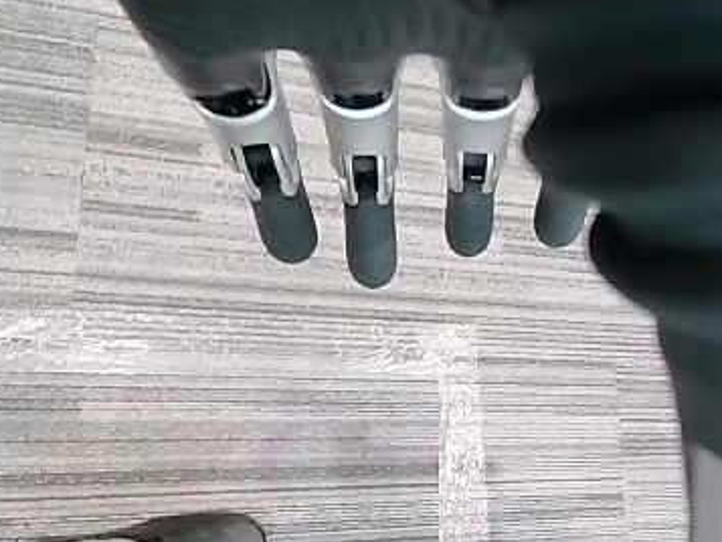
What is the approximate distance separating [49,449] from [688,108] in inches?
21.86

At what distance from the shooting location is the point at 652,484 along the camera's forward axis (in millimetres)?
601

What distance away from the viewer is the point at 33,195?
0.559m

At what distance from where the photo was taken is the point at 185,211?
579 millimetres

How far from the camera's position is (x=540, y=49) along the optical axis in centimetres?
5.5

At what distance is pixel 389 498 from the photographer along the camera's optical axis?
21.28 inches

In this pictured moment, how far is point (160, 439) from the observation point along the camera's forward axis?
51.9cm

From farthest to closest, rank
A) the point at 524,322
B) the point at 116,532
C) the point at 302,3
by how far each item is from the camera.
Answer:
the point at 524,322 > the point at 116,532 > the point at 302,3

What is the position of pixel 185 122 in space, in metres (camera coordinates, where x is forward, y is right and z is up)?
(0.603, -0.157, 0.132)

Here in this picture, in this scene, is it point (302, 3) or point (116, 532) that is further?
point (116, 532)

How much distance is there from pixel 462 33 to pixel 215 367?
49.7 cm

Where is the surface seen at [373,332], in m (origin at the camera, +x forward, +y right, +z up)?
(0.581, 0.013, -0.059)

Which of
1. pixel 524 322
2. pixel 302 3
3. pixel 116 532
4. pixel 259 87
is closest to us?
pixel 302 3

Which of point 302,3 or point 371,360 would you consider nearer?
point 302,3

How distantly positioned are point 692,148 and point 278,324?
0.532 metres

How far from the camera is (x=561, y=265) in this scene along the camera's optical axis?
25.50 inches

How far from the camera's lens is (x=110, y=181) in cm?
57.4

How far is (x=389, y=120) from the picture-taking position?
0.146 meters

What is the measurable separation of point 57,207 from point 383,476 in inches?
14.33

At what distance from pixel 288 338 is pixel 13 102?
0.303 metres

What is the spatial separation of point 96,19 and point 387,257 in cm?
54.9

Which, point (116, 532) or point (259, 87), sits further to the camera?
point (116, 532)

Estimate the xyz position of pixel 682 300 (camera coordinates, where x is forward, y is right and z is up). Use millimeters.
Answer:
(53, 29, -3)
